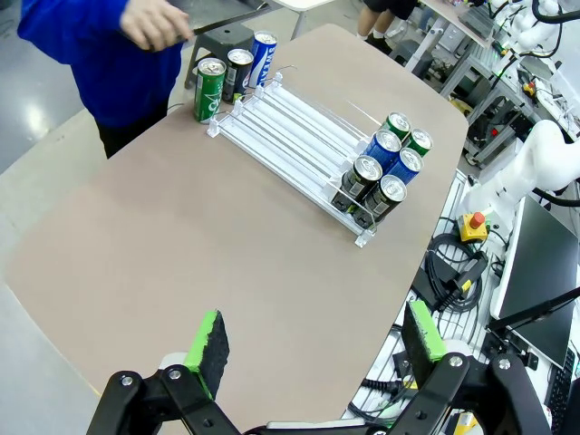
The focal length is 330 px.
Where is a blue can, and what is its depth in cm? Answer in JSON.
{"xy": [383, 147], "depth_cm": 56.4}
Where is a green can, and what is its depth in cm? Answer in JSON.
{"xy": [210, 68], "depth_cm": 53.0}
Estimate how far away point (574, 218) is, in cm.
257.9
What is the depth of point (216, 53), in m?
1.575
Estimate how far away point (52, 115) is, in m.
1.492
